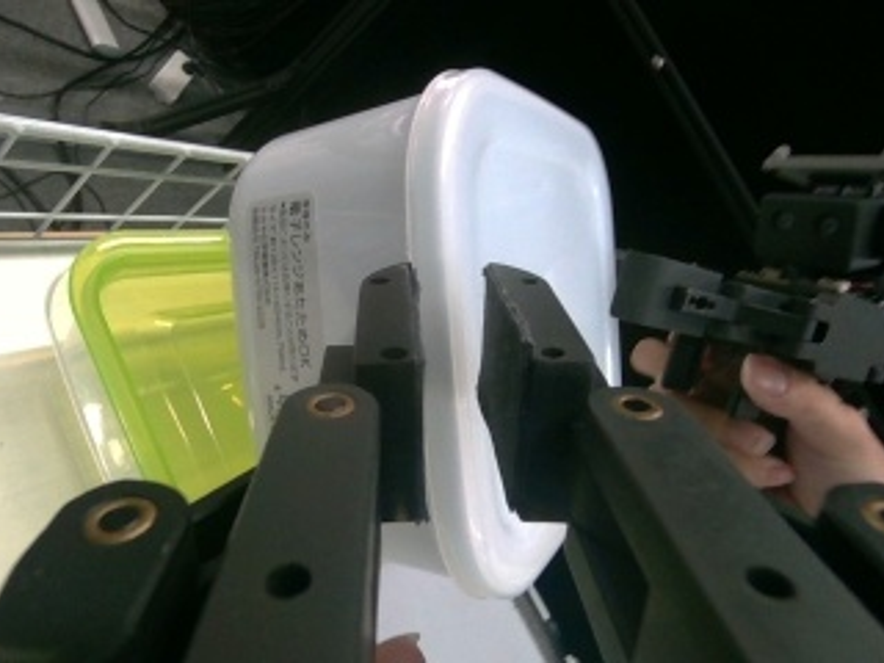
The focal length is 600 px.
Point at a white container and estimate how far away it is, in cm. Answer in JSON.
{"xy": [451, 180], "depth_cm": 12.2}
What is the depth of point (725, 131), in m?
1.059
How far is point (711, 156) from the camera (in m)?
1.082
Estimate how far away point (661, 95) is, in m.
1.097
